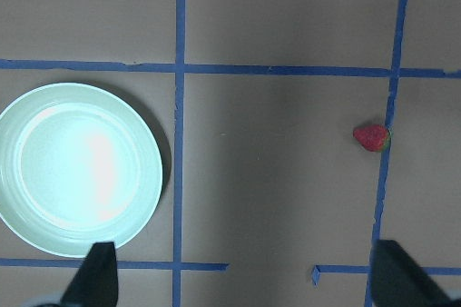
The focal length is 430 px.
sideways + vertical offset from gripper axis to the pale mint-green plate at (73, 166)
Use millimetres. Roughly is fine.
Left by 179 millimetres; down by 48 millimetres.

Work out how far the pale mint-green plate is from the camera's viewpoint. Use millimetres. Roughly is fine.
489 millimetres.

